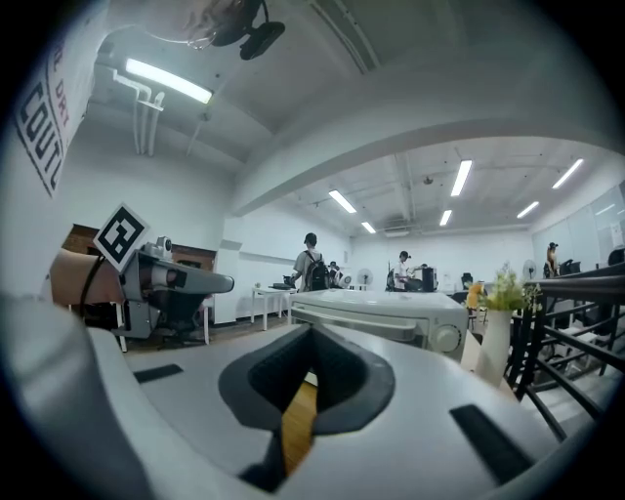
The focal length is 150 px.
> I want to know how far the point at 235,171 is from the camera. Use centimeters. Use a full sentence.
In camera coordinates, the point at 235,171 has a depth of 270.1 cm.
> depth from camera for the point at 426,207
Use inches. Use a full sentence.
The point at 426,207 appears at a camera distance of 164.1 in.
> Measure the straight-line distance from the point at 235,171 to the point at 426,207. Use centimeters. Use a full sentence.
distance from the point at 235,171 to the point at 426,207 is roughly 564.0 cm
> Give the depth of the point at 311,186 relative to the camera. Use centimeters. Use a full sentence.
The point at 311,186 lies at roughly 346.4 cm from the camera.
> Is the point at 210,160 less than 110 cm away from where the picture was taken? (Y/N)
N.
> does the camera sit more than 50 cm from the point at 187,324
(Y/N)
Y.
